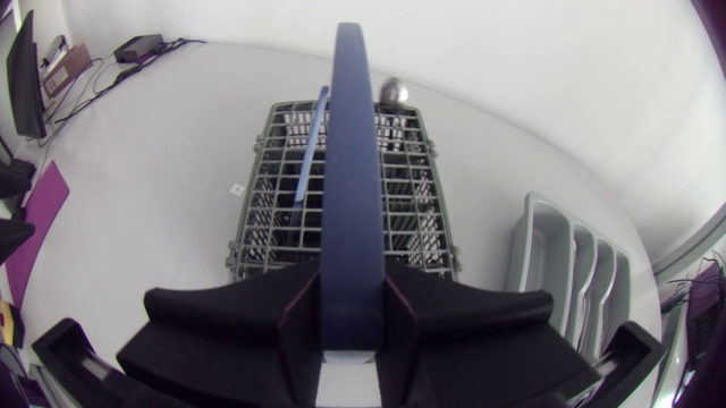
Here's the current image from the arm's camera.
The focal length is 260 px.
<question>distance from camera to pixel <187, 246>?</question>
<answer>10.5 inches from the camera.</answer>
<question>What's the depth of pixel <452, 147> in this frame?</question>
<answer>Close to 15.8 inches.</answer>
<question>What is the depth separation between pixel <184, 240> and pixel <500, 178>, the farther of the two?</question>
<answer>Just about 4.1 inches.</answer>
